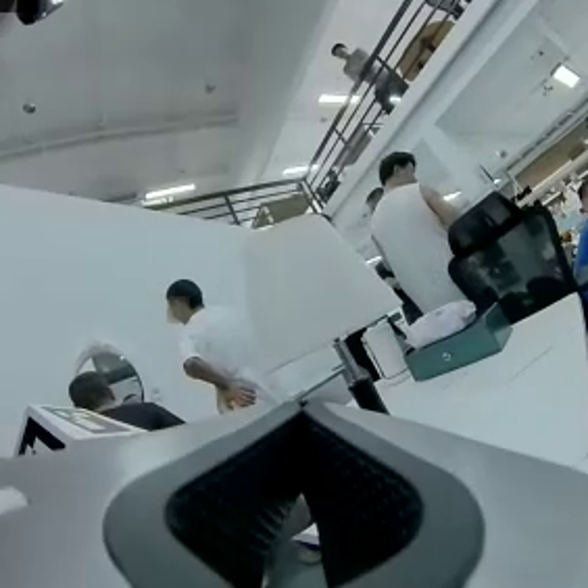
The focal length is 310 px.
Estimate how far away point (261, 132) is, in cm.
573.0
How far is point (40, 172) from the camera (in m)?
4.450
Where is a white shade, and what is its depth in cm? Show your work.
Position in the image: (307, 280)
Opposite edges: (247, 311), (356, 254)
Size in the image = sqrt((356 - 247)^2 + (311 - 254)^2) = 123 px
True size ≈ 14.9 cm
Distance from the camera = focal length * true size / size in the image = 310 * 14.9 / 123 = 37.6 cm
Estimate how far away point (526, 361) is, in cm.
44.2
